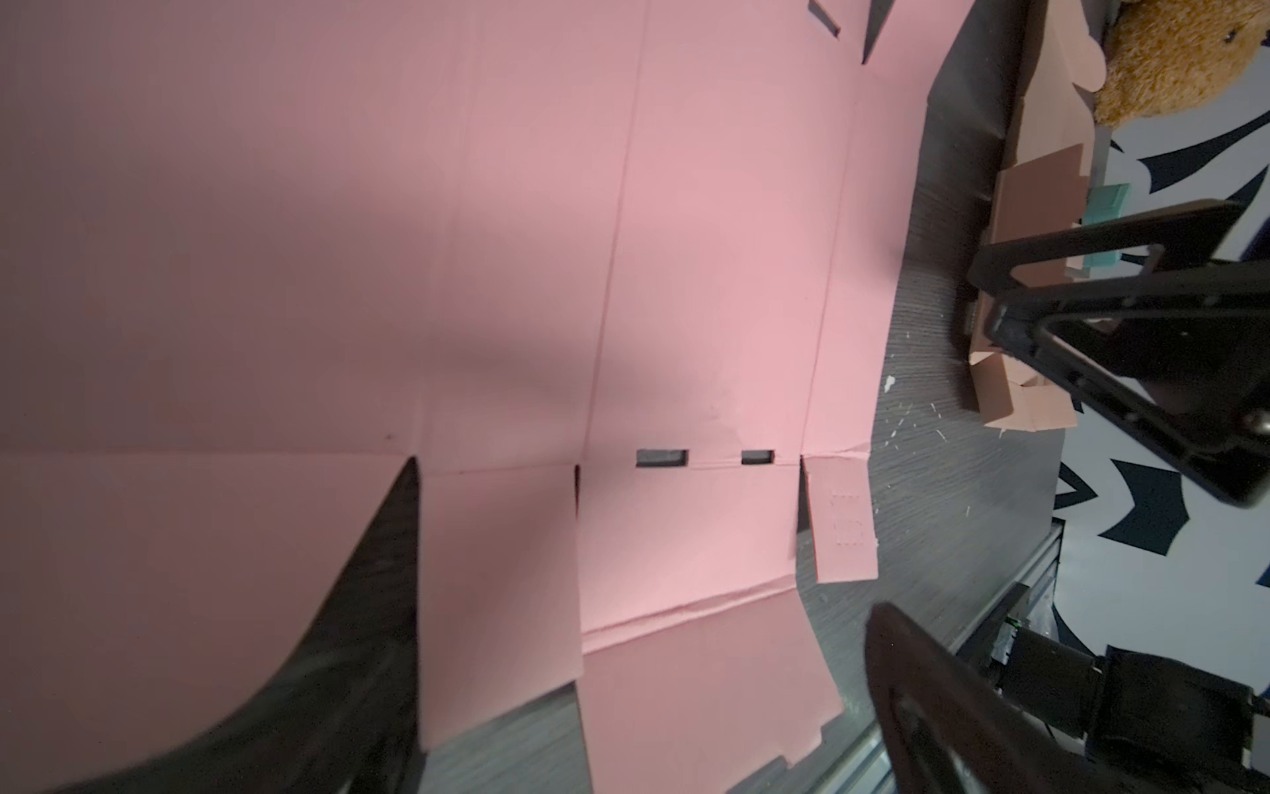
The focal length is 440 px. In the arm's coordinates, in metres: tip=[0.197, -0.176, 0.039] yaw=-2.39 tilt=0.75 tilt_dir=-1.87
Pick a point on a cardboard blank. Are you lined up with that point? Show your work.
Cardboard blank: at (712, 696)
Spot straight below the gripper: (582, 579)
Gap right in the image ≈ 0.032 m
Gap up in the image ≈ -0.037 m
Image right, in the arm's axes = (cos(yaw), sin(yaw)) = (cos(-2.39), sin(-2.39)) = (-0.731, -0.683)
Image up, in the arm's axes = (-sin(yaw), cos(yaw)) = (0.683, -0.731)
Move = gap right × image right + gap up × image up = 0.032 × (-0.731, -0.683) + (-0.037) × (0.683, -0.731) = (-0.049, 0.005) m
New position = tip + move = (0.197, -0.176) + (-0.049, 0.005) = (0.148, -0.171) m
Distance to move = √((-0.049)² + 0.005²) = 0.049 m
Lined up (within 0.02 m)? 0.049 ≥ 0.02, so no
